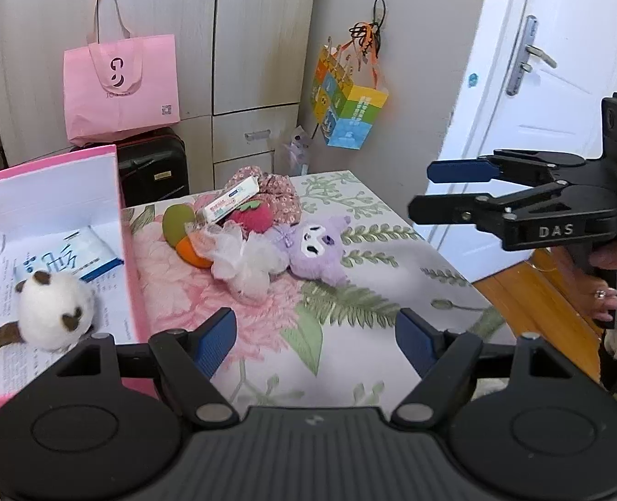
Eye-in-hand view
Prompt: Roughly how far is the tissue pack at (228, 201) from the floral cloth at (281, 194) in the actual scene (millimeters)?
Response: 78 mm

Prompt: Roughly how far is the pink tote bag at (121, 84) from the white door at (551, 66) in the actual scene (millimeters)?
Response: 1109 mm

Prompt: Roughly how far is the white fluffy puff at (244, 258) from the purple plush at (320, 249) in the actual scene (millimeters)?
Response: 84 mm

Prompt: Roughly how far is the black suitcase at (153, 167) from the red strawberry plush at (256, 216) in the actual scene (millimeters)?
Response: 574 mm

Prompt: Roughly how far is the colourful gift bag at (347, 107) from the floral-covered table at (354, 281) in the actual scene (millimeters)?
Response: 578 mm

